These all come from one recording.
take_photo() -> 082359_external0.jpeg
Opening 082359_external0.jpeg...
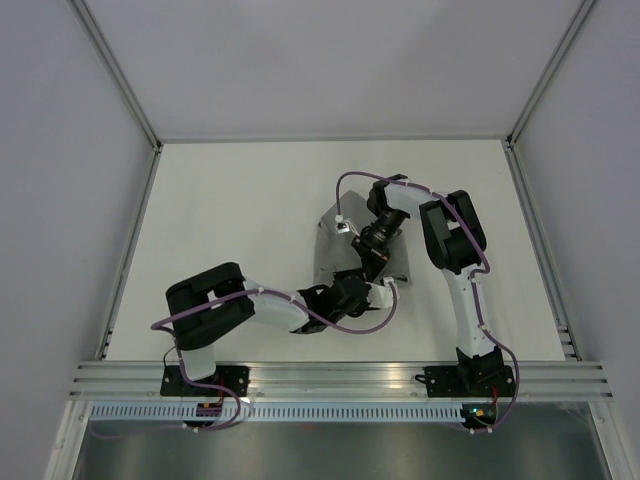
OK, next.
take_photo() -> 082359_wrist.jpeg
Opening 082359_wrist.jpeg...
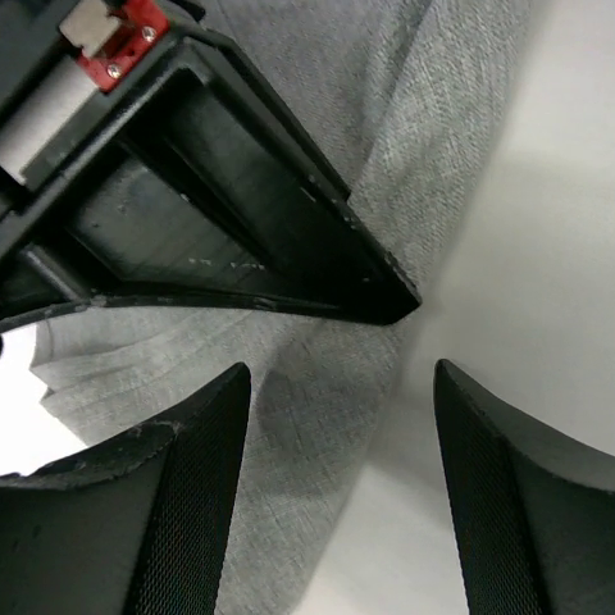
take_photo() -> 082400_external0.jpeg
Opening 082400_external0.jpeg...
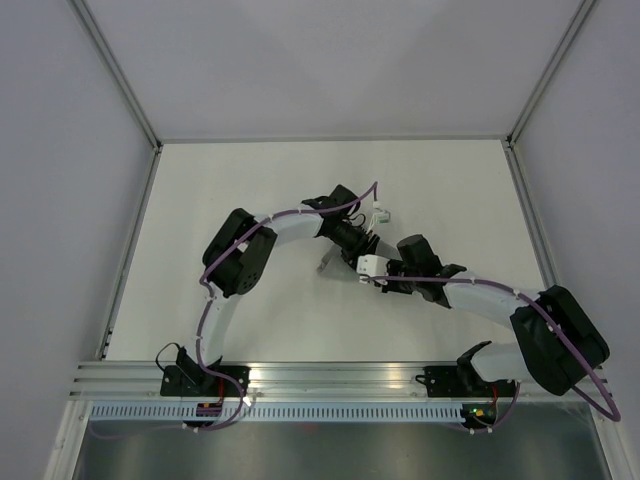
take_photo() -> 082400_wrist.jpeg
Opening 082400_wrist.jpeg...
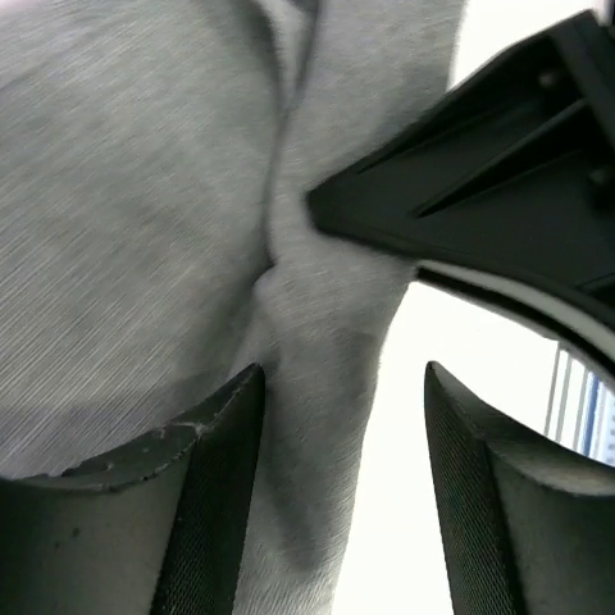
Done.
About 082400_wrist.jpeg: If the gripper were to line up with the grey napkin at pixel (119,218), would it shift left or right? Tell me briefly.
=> Should be left.
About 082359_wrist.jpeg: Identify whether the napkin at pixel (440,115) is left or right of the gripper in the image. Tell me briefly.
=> Pretty sure it's right.
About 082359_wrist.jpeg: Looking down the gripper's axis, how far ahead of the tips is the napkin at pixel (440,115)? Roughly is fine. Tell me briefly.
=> 49 mm forward.
